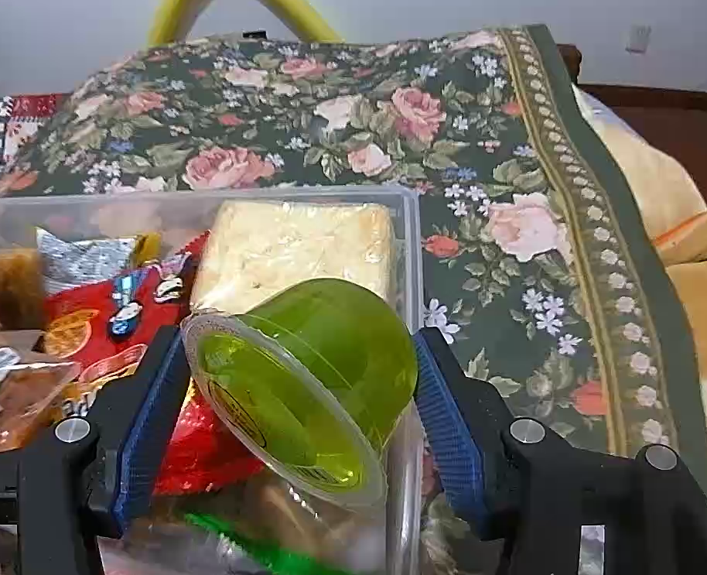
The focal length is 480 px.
Question: depth of the pale cracker pack at pixel (302, 244)
I need it in cm.
Answer: Around 18.3 centimetres.

Question: What depth would a depth sensor at the camera report for the point at (132, 390), in cm?
Answer: Around 8.5 centimetres.

Question: What's the z-distance of the floral cover at pixel (333, 104) from the camera, in cm?
Answer: Around 39.3 centimetres.

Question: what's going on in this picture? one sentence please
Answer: a black gripper is around a green jelly cup above a clear plastic box of packaged snacks, which sits on a dark floral cloth.

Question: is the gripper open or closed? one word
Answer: open

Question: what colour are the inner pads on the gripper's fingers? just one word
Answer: blue

Question: How do the point at (132, 9) and the point at (360, 271) compare, which is closer to the camera?
Answer: The point at (360, 271).

